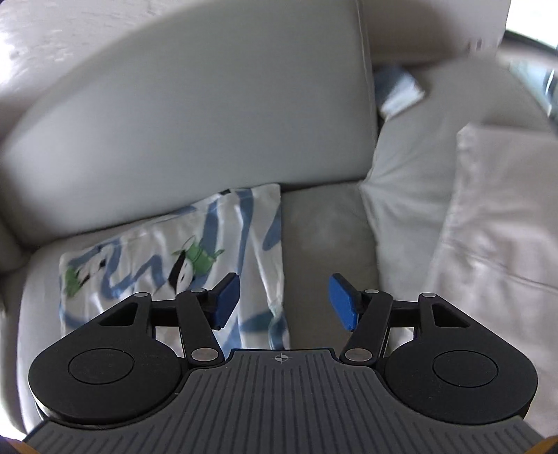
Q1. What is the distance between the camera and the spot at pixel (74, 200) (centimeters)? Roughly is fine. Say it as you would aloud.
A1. Thirty-eight centimetres.

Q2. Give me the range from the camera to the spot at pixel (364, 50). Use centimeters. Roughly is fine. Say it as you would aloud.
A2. Twenty-four centimetres.

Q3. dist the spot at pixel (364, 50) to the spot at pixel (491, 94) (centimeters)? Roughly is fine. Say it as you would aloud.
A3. Seventeen centimetres.

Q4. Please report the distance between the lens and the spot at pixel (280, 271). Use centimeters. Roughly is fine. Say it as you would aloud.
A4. Thirty centimetres.

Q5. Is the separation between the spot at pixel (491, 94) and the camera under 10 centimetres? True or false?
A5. False.

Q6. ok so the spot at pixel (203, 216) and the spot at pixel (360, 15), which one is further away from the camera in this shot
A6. The spot at pixel (203, 216).

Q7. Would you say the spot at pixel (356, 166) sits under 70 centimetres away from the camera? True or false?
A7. True.

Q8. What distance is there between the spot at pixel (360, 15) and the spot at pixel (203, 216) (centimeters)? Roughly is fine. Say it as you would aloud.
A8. Thirty-four centimetres.

